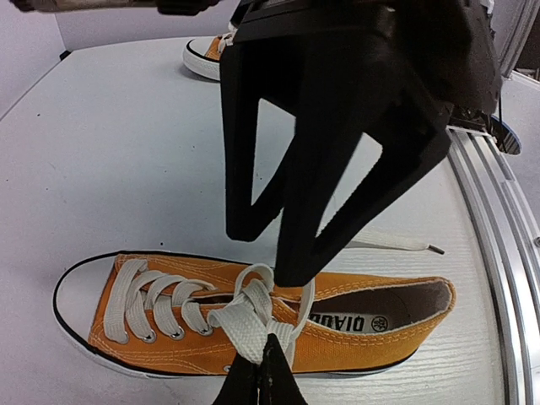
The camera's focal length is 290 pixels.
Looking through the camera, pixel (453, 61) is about 0.059 metres away.
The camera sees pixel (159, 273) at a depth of 0.158 metres.
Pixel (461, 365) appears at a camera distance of 0.155 metres.
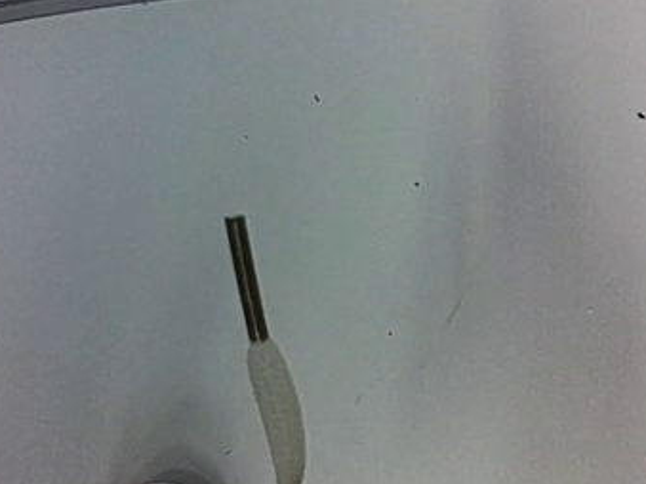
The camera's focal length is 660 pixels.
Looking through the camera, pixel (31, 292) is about 0.434 metres away.
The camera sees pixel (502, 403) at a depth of 0.329 metres.
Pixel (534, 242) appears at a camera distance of 0.352 metres.
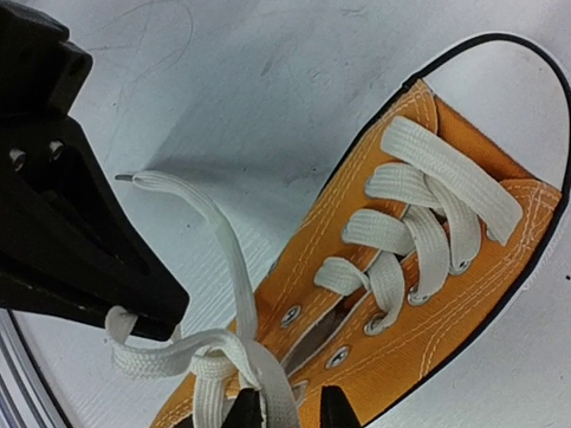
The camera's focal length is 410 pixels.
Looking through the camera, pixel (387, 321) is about 0.118 metres away.
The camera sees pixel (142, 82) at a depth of 0.241 metres.
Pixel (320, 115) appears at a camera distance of 0.191 metres.
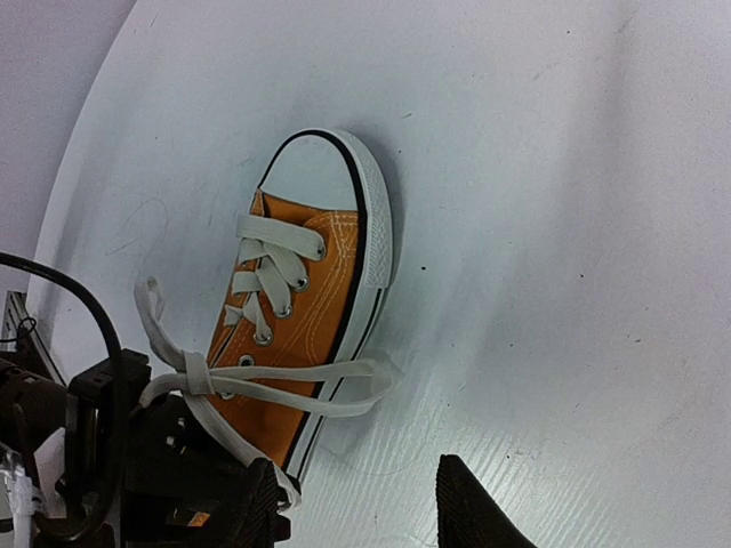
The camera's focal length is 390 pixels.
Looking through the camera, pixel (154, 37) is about 0.426 metres away.
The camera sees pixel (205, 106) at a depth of 0.323 metres.
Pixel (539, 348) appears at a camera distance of 0.172 metres.
